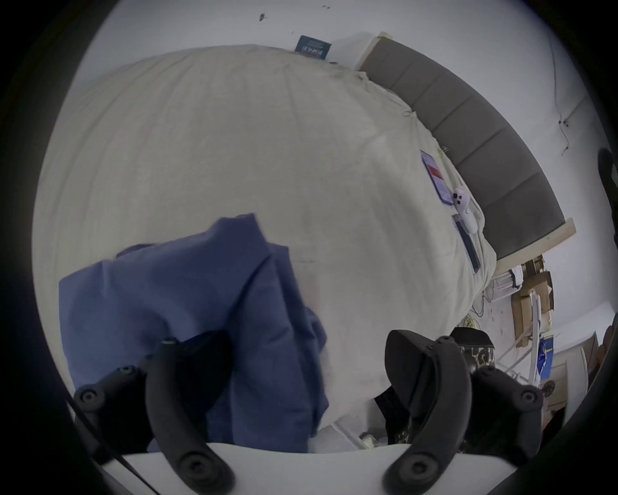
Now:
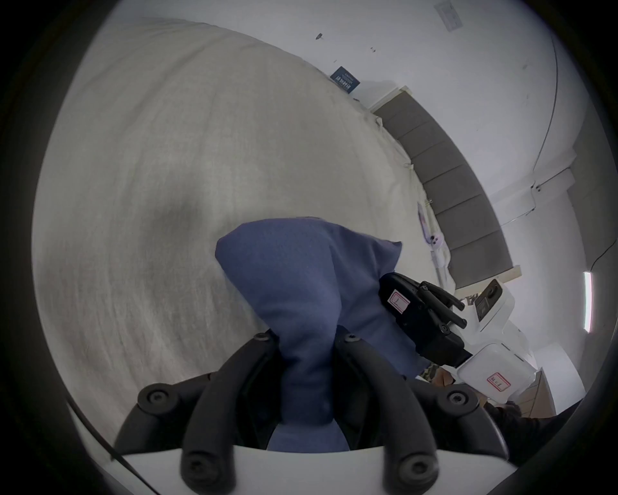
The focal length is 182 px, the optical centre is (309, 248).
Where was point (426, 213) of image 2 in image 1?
[443, 165]
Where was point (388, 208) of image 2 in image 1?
[352, 170]
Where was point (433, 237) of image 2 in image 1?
[455, 195]
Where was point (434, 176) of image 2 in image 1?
[442, 118]
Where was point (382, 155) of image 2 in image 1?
[355, 108]
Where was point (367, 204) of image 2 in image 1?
[291, 177]
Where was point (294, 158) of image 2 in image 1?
[162, 169]
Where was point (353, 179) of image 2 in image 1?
[268, 151]
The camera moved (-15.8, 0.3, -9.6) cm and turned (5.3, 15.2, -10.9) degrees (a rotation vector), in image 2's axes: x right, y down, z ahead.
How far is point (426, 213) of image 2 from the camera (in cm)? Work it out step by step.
In image 1: (443, 165)
Lens distortion: too large to triangulate
Estimated depth ≈ 64.5 cm
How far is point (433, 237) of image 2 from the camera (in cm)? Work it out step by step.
In image 1: (455, 195)
Lens distortion: too large to triangulate
Estimated depth ≈ 57.4 cm
